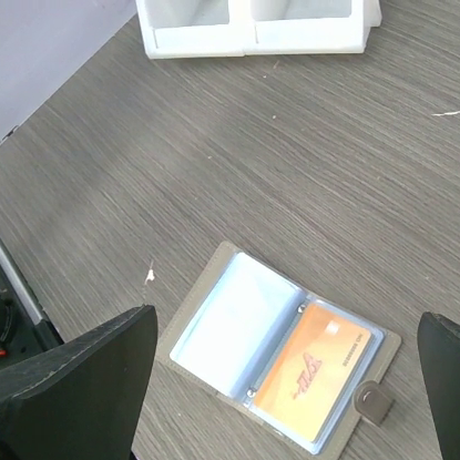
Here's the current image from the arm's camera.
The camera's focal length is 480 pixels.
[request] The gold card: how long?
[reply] 0.086 m.
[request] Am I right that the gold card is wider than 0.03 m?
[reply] Yes.
